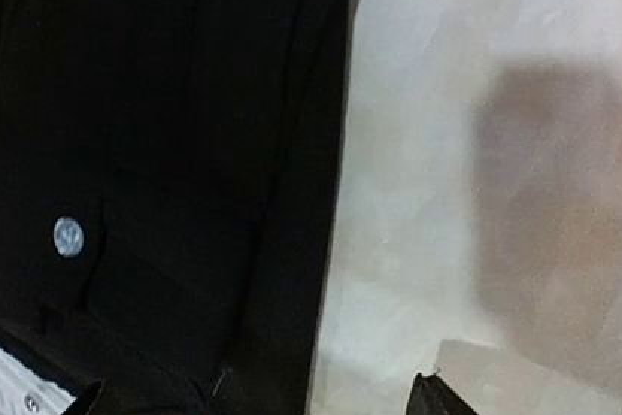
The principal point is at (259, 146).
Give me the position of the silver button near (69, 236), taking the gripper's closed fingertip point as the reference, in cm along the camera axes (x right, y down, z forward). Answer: (-6.1, -2.4, 5.8)
